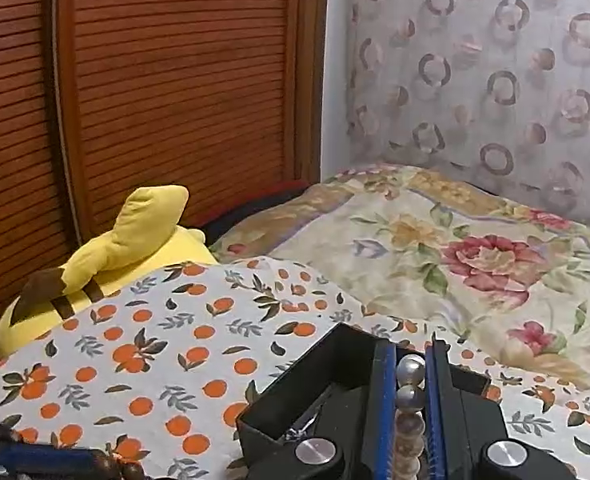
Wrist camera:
Question: Work out whether the spot at (x=218, y=450) or the spot at (x=136, y=158) is the more distant one.
Answer: the spot at (x=136, y=158)

Question: Estimate the distance between the camera and the spot at (x=395, y=209).
Answer: approximately 1.32 m

Question: For this image, is the spot at (x=331, y=111) less than 1 m away from the camera? Reply YES or NO.
Answer: NO

